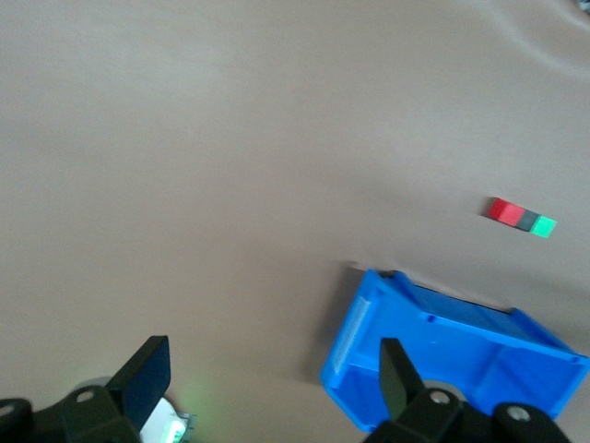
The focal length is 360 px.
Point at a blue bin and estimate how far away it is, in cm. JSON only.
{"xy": [499, 355], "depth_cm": 71.1}
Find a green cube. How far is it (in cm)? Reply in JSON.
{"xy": [544, 225], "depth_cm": 61.9}
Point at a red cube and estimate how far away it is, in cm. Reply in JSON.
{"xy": [507, 212], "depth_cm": 60.8}
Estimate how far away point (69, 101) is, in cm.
54.2
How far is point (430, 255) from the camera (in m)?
0.65
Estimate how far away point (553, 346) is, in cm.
59.3
